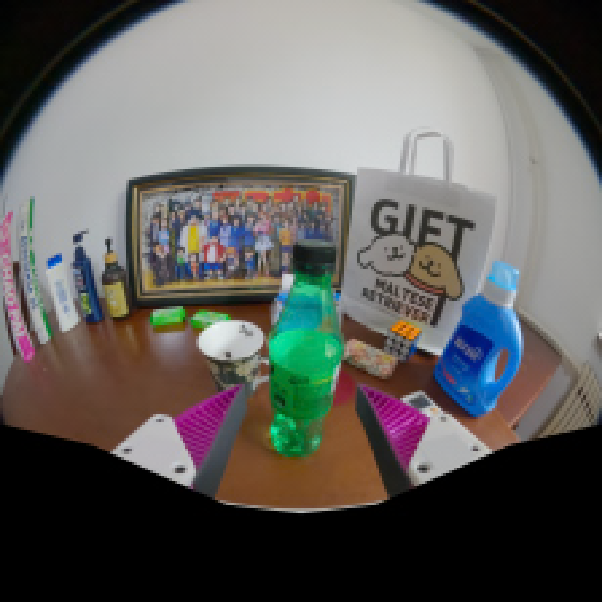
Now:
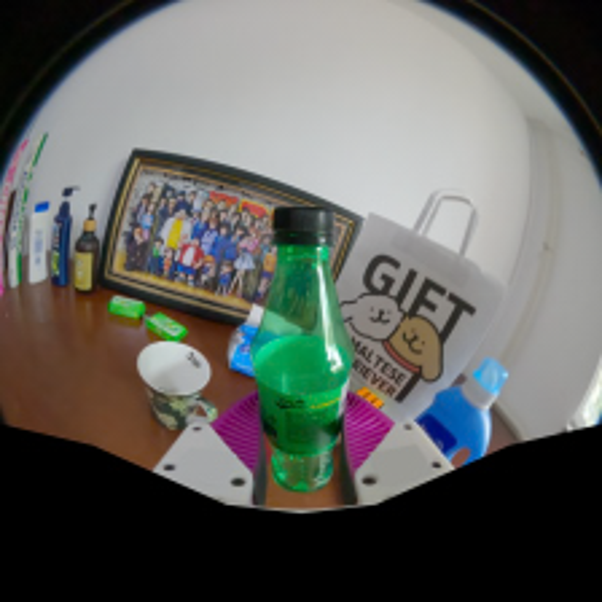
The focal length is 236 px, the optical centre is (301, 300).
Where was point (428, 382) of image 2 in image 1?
[454, 300]
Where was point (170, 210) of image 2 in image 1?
[182, 220]
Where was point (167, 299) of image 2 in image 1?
[203, 298]
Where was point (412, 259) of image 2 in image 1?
[407, 196]
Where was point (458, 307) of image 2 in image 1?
[459, 226]
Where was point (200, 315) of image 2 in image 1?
[237, 302]
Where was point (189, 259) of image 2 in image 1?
[213, 256]
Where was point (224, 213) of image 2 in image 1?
[232, 207]
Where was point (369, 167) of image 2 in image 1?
[346, 130]
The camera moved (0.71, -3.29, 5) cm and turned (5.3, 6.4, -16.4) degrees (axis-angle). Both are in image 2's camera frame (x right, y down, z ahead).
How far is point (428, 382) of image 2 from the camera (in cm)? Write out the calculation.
Same point in image 1: (454, 300)
Lens distortion: too large to triangulate
Depth by eye ~ 35.5 cm
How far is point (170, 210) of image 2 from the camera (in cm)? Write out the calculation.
Same point in image 1: (182, 220)
Lens distortion: too large to triangulate
Depth by eye ~ 45.1 cm
